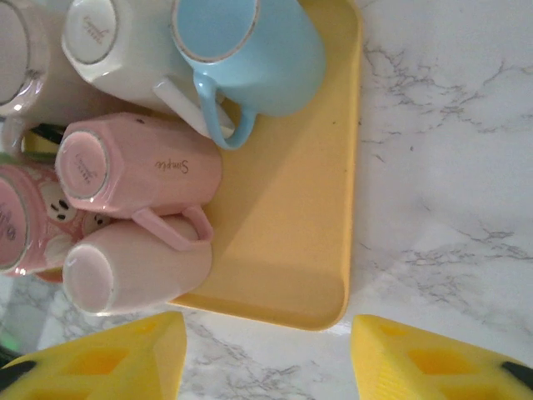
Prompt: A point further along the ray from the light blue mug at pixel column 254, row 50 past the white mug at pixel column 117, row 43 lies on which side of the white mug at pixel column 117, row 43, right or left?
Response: Left

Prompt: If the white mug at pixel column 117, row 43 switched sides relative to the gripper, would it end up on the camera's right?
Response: Yes

